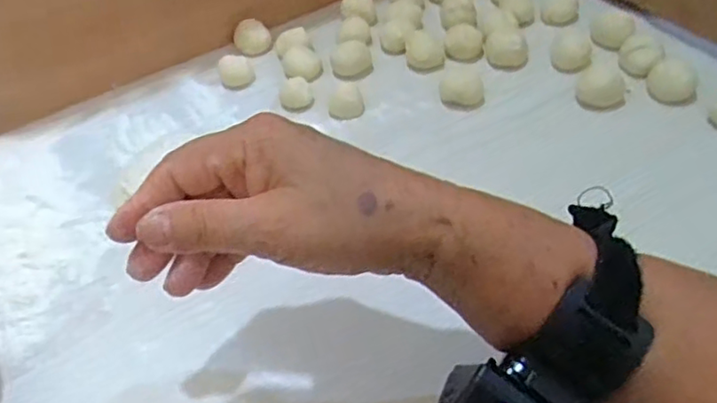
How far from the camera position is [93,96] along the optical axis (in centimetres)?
51.6

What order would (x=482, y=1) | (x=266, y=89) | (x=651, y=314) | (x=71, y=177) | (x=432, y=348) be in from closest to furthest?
(x=651, y=314), (x=432, y=348), (x=71, y=177), (x=266, y=89), (x=482, y=1)

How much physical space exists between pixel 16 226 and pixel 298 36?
0.836ft

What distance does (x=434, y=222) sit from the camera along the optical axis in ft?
0.830

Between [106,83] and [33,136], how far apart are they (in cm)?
7.0

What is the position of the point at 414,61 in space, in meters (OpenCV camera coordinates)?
(0.044, -0.110, 0.501)

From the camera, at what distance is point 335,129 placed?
18.74 inches

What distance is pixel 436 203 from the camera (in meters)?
0.256

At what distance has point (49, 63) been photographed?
0.484 meters

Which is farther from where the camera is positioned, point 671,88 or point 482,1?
point 482,1

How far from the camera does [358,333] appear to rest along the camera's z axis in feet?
1.185

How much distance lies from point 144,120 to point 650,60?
383 millimetres

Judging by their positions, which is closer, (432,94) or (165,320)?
(165,320)

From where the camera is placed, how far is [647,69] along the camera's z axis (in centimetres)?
46.2

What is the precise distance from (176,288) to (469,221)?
0.141m

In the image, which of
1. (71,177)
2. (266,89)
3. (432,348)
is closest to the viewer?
(432,348)

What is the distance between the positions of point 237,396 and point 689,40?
406mm

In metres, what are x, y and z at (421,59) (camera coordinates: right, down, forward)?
(0.050, -0.111, 0.496)

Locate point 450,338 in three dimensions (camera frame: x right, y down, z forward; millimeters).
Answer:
(50, 75, 346)

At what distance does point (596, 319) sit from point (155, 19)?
0.419 metres

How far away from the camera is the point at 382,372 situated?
1.123 ft

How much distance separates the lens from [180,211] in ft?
0.850

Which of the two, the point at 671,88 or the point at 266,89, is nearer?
the point at 671,88
